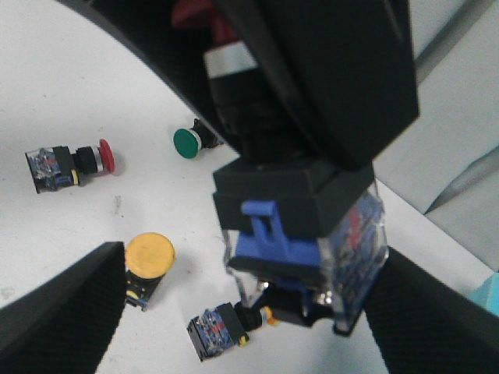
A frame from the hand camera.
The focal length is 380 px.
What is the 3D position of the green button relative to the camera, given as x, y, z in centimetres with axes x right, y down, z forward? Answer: (-7.1, -3.9, 46.6)
